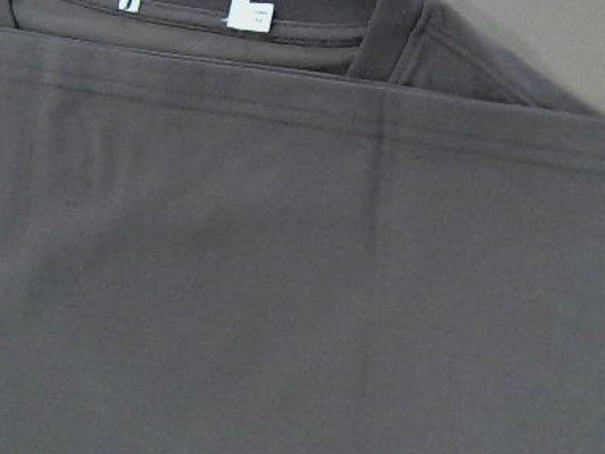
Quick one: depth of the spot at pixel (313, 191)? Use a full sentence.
The camera sees the spot at pixel (313, 191) at a depth of 30.8 cm.
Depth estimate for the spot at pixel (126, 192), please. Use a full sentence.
The spot at pixel (126, 192) sits 31.8 cm from the camera.
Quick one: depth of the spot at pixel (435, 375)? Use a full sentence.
Looking through the camera, the spot at pixel (435, 375) is about 30.3 cm away.
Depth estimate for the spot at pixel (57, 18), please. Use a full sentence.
Measured from the camera, the spot at pixel (57, 18) is 32.0 cm away.
